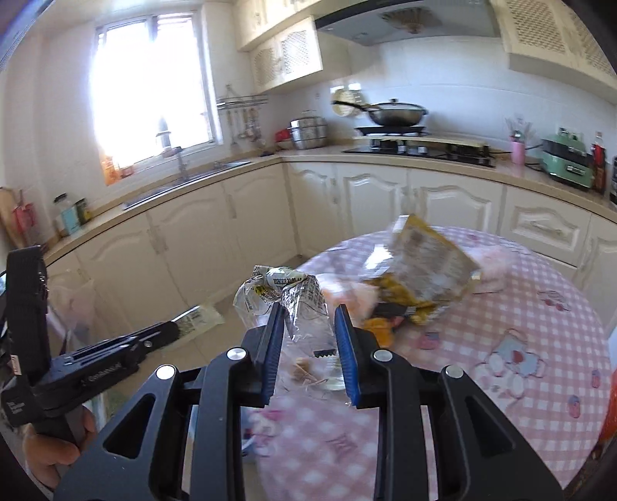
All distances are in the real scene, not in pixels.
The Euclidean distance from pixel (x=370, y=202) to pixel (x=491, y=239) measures 73 cm.
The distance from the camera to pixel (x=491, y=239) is 40 cm.
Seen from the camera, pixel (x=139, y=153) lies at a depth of 130 cm.
